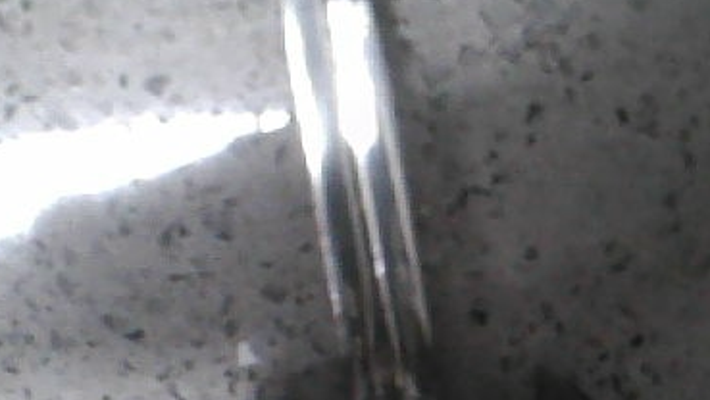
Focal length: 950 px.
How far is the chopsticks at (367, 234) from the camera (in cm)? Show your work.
Physical size ≈ 1.2 cm
Edges: (321, 243), (413, 227)
Apparent size = √((413 - 321)² + (243 - 227)²) = 93 px
Distance from the camera = focal length × physical size / apparent size = 950 × 1.2 / 93 = 12.3 cm
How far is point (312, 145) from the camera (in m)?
0.112
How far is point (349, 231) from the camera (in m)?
0.116
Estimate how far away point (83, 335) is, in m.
0.121
